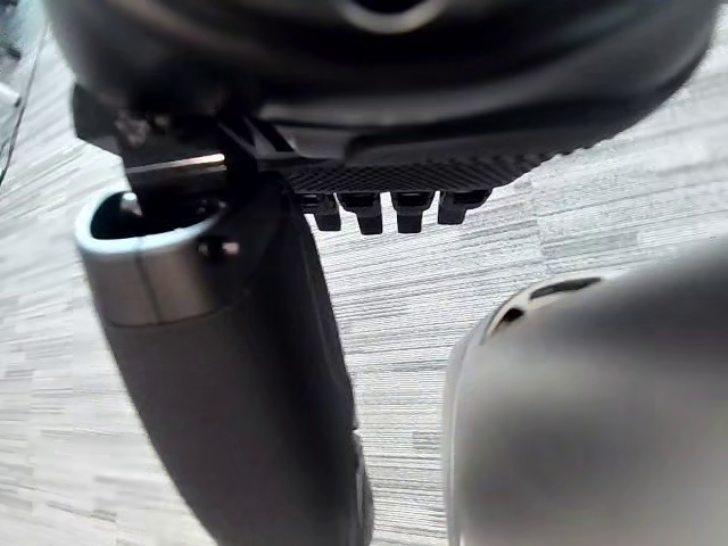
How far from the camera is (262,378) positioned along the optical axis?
0.171 ft

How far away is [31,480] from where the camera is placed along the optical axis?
0.924 m

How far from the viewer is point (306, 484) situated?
0.205 ft

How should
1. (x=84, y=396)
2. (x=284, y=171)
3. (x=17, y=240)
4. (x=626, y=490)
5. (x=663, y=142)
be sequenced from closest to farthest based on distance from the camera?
1. (x=284, y=171)
2. (x=626, y=490)
3. (x=663, y=142)
4. (x=84, y=396)
5. (x=17, y=240)

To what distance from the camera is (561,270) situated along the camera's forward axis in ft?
1.788

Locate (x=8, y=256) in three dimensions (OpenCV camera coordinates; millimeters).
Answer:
(-1268, -77, 1174)

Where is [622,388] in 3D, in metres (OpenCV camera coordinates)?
(0.078, 0.034, 0.105)

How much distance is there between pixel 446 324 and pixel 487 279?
0.106 m

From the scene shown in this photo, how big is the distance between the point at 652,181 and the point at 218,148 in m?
0.663

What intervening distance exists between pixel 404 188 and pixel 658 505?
0.122 m

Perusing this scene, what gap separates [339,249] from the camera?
2.337ft

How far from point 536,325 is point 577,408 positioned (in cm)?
4.1

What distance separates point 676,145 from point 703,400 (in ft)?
1.995

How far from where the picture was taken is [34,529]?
89.2cm

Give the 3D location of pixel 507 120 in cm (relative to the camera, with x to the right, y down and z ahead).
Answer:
(2.0, -2.3, 5.0)

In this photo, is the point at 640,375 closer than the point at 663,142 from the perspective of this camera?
Yes

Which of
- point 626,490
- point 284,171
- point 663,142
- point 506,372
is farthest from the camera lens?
point 663,142

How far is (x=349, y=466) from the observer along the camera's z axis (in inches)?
2.90

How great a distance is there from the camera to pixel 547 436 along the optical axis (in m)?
0.106

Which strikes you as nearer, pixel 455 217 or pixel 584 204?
pixel 455 217

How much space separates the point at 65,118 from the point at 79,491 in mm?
1230

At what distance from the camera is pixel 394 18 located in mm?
40

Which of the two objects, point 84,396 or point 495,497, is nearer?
point 495,497
